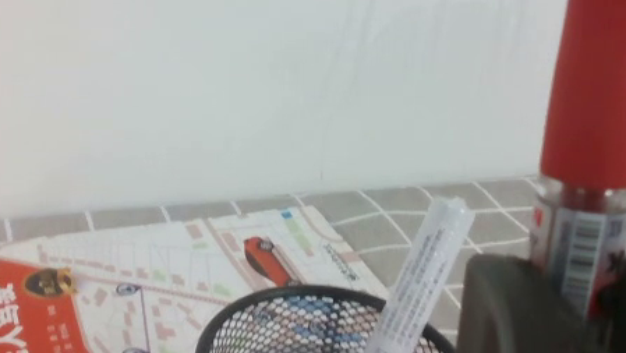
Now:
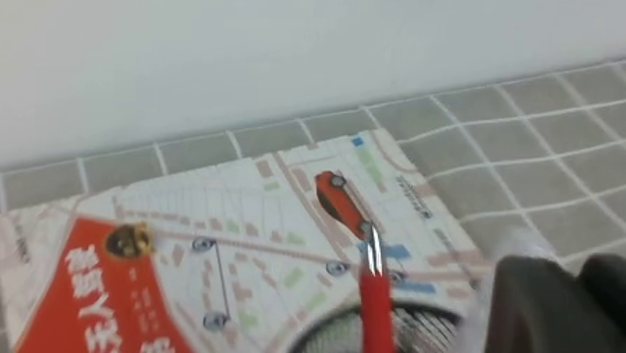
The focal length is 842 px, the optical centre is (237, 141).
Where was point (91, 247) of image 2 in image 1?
[10, 285]
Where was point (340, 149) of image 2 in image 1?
[270, 220]
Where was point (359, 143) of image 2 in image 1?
[287, 216]
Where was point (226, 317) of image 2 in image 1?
[146, 352]
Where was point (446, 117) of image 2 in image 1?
[372, 206]
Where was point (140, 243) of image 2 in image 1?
[62, 284]
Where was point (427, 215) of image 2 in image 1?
[353, 277]
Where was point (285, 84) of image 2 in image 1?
[218, 161]
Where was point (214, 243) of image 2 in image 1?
[138, 288]
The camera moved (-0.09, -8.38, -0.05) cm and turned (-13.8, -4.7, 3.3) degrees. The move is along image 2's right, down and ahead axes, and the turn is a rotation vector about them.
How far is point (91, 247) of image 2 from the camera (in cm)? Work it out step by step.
In image 1: (10, 285)
Lens distortion: small
Without the rotation = (10, 285) rotated by (13.8, 4.7, -3.3) degrees = (88, 90)
Parallax in y = 90 - 247 = -157 px
Pixels from centre = 90 - 141 = -51 px
Depth = (focal length × move down - pixels from centre × move ahead) / parallax = (842 × (-8.38) - (-51) × (-0.05)) / (-157) = (-7055.96 - 2.55) / (-157) = -7058.51 / (-157) = 45.0 cm
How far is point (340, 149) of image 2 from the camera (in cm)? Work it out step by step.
In image 1: (270, 220)
Lens distortion: small
Without the rotation = (270, 220) rotated by (13.8, 4.7, -3.3) degrees = (339, 12)
Parallax in y = 12 - 149 = -137 px
Pixels from centre = 12 - 141 = -129 px
Depth = (focal length × move down - pixels from centre × move ahead) / parallax = (842 × (-8.38) - (-129) × (-0.05)) / (-137) = (-7055.96 - 6.45) / (-137) = -7062.41 / (-137) = 51.6 cm
